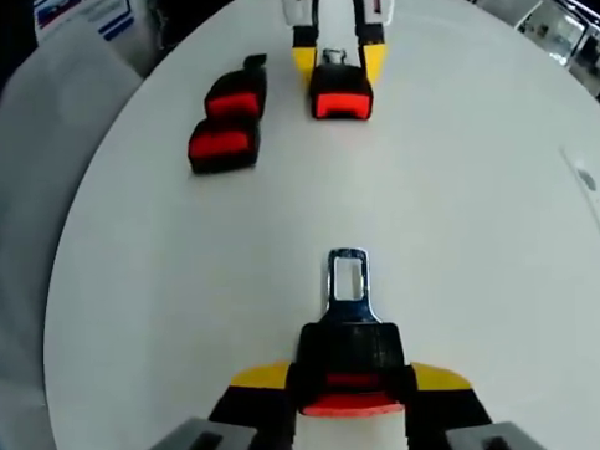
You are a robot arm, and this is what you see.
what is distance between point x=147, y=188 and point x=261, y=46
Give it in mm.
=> 266 mm
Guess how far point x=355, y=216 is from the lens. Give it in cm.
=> 16.4 cm
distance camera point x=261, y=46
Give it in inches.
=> 12.4 in
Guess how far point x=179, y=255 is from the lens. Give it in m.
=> 0.160 m
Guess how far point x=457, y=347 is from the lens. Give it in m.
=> 0.118 m
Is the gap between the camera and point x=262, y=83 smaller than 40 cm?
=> yes
